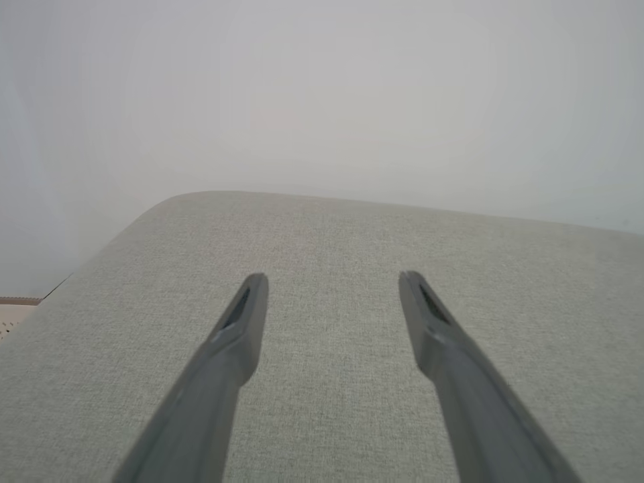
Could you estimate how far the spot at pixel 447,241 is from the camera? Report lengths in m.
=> 0.346
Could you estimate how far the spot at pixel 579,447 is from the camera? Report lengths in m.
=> 0.192
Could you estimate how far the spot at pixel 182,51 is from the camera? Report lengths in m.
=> 0.544
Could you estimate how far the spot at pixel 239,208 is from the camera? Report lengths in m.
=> 0.419
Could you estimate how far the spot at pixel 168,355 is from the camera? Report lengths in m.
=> 0.240
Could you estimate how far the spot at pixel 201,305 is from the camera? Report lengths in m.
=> 0.279
